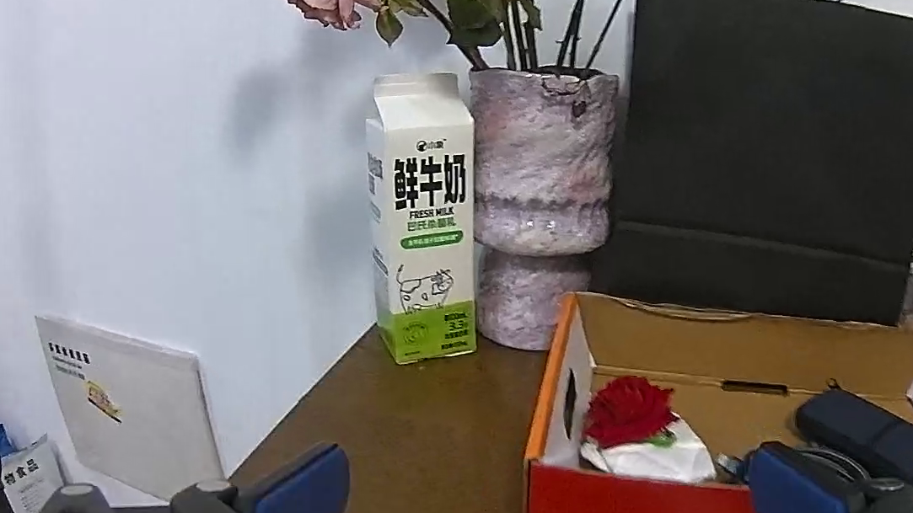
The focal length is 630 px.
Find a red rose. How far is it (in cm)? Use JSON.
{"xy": [630, 409], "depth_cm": 38.5}
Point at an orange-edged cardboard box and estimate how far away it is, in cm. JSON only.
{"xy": [738, 371], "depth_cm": 50.5}
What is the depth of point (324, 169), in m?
0.653
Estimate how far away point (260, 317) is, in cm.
74.2
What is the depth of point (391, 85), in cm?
46.1
